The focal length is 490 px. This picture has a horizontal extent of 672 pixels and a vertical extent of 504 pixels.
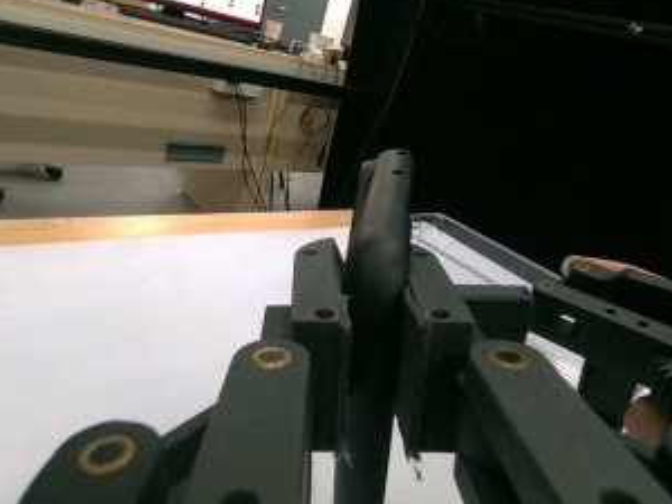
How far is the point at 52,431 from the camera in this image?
0.827ft

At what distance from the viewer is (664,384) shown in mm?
155

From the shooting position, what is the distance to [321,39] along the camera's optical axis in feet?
6.47

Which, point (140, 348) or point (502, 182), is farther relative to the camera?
point (502, 182)

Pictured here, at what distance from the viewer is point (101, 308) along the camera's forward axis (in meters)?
0.36

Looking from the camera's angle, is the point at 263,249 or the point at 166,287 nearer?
the point at 166,287

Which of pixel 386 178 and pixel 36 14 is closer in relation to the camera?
pixel 386 178

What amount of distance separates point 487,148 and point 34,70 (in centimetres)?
129.7

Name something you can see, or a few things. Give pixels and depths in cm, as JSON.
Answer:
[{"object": "case", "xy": [379, 236], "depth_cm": 9.7}]

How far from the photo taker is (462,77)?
163.1cm

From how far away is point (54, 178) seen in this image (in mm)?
1975

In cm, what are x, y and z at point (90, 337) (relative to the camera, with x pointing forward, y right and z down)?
(32.6, -16.9, 5.9)

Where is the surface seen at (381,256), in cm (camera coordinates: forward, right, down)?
(9.4, 0.9, 0.1)

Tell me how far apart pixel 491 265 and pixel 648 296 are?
333mm

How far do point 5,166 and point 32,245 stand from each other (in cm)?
195.2

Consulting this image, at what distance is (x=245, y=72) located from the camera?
1.24 meters

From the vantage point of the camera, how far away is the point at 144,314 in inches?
14.42
